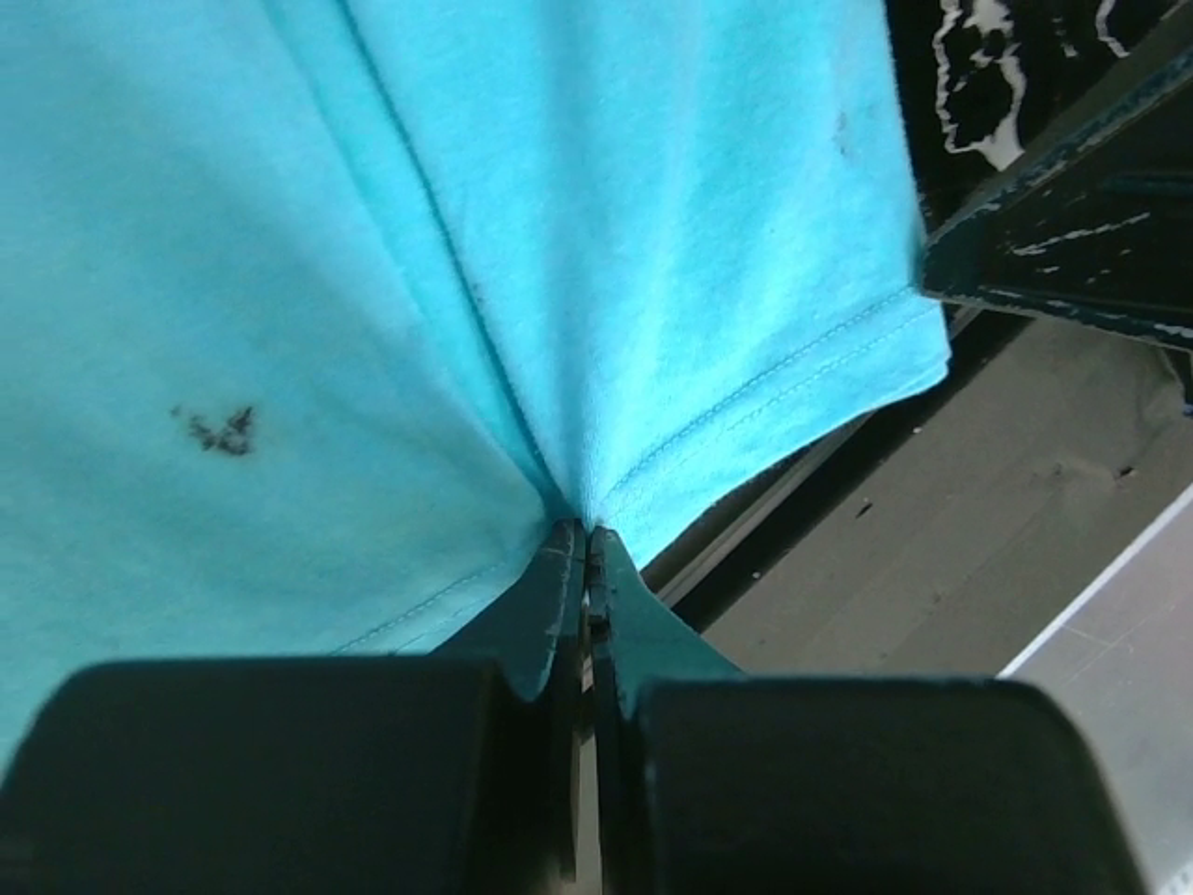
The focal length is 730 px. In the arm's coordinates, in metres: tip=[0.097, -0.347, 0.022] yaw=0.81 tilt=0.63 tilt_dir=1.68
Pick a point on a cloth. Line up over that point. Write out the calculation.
Cloth: pixel (383, 288)
Spot straight below the gripper: (584, 542)
Gap right in the picture ~ -0.035 m
Gap up in the picture ~ 0.053 m
Picture right, in the arm's axes = (cos(yaw), sin(yaw)) = (cos(0.81), sin(0.81)) = (0.689, 0.724)
Picture up, in the arm's axes = (-sin(yaw), cos(yaw)) = (-0.724, 0.689)
Move = gap right * picture right + gap up * picture up = -0.035 * (0.689, 0.724) + 0.053 * (-0.724, 0.689) = (-0.062, 0.011) m
New position = tip + move = (0.097, -0.347) + (-0.062, 0.011) = (0.035, -0.336) m
Distance to move = sqrt((-0.062)**2 + 0.011**2) = 0.063 m
Lined up before the move (within 0.02 m)? 0.063 >= 0.02, so no
